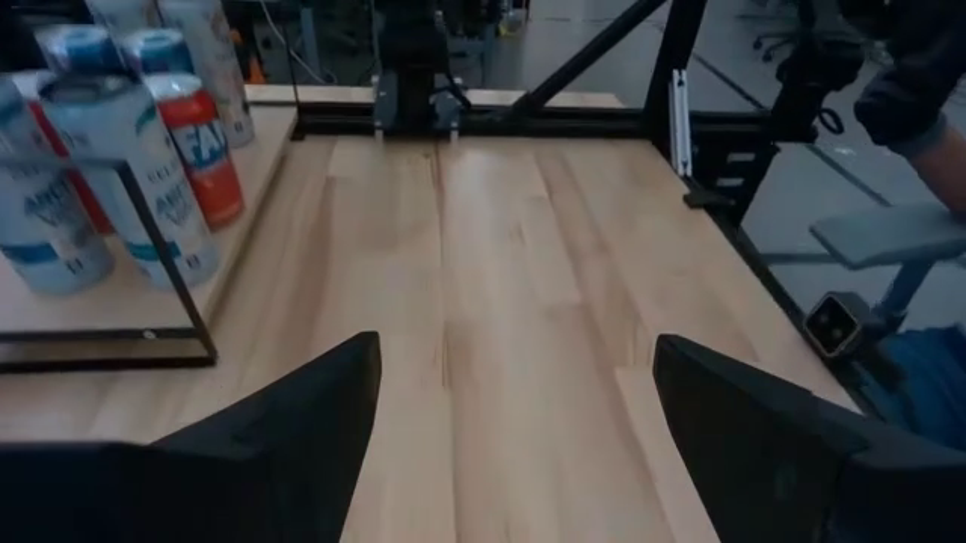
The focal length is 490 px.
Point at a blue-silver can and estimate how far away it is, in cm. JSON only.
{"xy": [79, 47], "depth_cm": 38.0}
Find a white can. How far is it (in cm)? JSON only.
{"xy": [219, 76], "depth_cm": 52.0}
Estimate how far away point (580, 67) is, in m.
0.673
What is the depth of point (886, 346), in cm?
41.1
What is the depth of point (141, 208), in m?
0.291
